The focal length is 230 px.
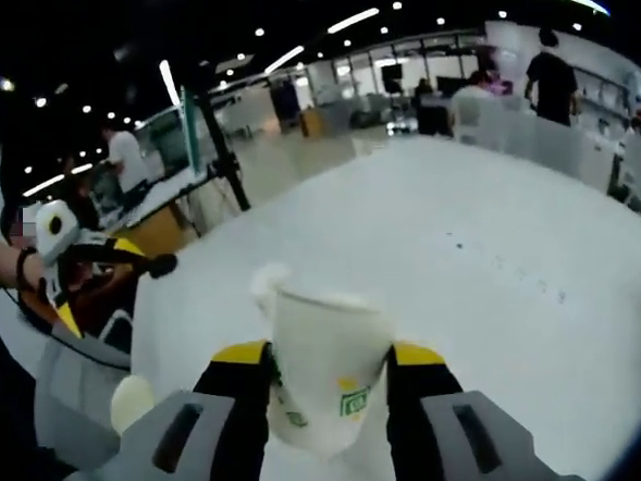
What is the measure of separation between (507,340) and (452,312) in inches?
3.31

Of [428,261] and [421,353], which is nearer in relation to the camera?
[421,353]

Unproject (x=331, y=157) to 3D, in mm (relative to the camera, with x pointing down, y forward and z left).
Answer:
(-1341, 3547, -171)

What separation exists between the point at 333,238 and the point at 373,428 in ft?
1.059

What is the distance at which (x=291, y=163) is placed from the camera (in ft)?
12.275

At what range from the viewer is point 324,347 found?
0.279 ft

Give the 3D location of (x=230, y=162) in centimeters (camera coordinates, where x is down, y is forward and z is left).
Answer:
(-25.1, 67.5, 29.2)

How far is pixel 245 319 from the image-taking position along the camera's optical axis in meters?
0.316

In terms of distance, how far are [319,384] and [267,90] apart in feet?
19.118

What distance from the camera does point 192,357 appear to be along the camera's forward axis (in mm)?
271

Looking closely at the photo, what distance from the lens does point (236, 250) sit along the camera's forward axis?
47.9cm

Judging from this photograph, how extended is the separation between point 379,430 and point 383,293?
18.0 centimetres

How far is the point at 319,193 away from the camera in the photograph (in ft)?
2.017

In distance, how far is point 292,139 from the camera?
493.6 cm

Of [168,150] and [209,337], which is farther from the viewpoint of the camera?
[168,150]

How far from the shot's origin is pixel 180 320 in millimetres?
339

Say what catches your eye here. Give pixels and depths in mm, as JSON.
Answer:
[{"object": "dark tripod stand", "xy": [225, 164], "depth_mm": 666}, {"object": "large white round table", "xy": [489, 304], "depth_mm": 229}]

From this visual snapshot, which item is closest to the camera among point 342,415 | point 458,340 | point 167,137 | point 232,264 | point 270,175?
point 342,415
